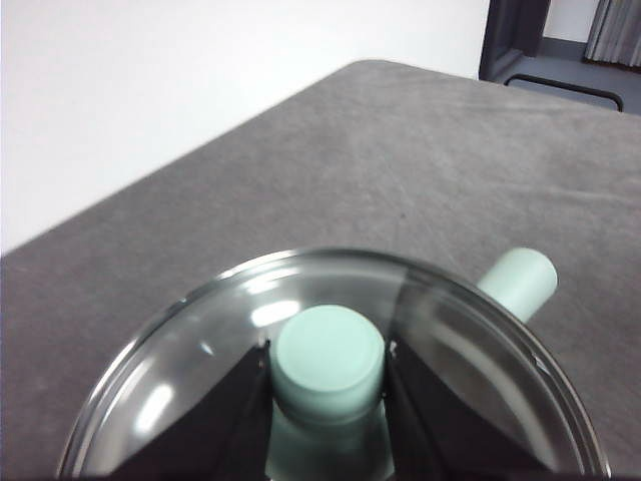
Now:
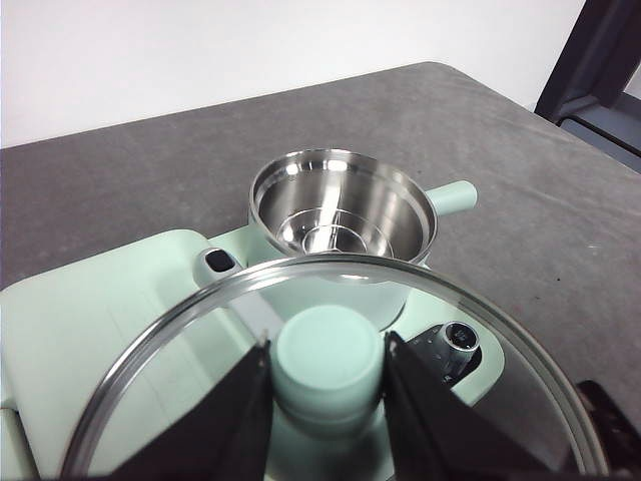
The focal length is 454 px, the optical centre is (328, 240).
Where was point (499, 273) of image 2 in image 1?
[592, 352]
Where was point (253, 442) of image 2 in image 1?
on the gripper
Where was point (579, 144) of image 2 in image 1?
[578, 109]
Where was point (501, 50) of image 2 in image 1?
[430, 25]
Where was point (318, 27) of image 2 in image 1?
[200, 59]
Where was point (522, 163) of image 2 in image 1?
[527, 157]
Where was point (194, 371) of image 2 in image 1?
out of view
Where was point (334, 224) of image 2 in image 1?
hidden
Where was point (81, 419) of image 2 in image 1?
moved
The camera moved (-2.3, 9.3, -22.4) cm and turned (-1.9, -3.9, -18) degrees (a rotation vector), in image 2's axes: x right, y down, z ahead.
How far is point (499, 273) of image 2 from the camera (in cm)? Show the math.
In image 1: (592, 352)
Lens distortion: small
Without the rotation = (592, 352) rotated by (1.9, 3.9, 18) degrees = (584, 423)
Disparity in y = 423 − 273 = 150 px
Pixels from centre = 423 − 240 = 183 px
Depth = (focal length × move down − pixels from centre × move ahead) ÷ disparity = (454 × 9.3 − 183 × (-22.4)) ÷ 150 = (4222.2 − (-4099.2)) ÷ 150 = 8321.4 ÷ 150 = 55.5 cm
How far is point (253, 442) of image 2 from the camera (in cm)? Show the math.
In image 1: it moves with the camera, so can't triangulate
Depth by eye ≈ 9.8 cm
